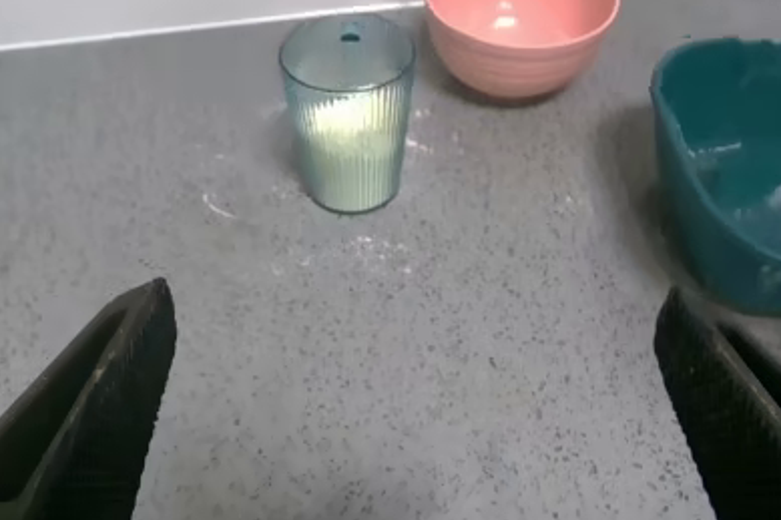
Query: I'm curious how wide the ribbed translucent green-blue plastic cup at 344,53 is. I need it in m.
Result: 0.075 m
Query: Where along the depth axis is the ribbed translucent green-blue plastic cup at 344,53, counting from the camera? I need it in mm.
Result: 412 mm
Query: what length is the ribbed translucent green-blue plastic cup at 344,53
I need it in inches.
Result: 4.9 in
